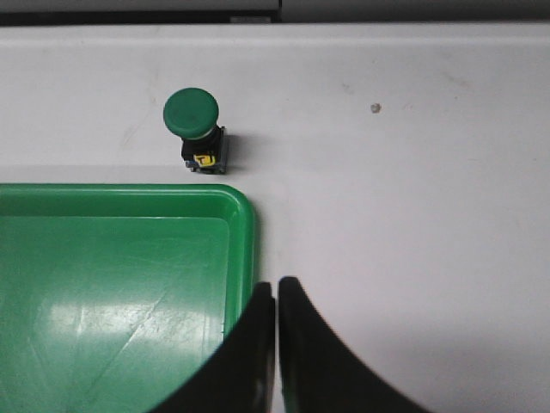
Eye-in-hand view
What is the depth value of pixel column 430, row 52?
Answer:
391 mm
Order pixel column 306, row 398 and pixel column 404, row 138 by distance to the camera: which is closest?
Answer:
pixel column 306, row 398
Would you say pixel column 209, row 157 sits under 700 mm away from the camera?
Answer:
yes
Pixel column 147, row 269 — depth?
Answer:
334 mm
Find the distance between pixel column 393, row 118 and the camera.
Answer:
370 mm
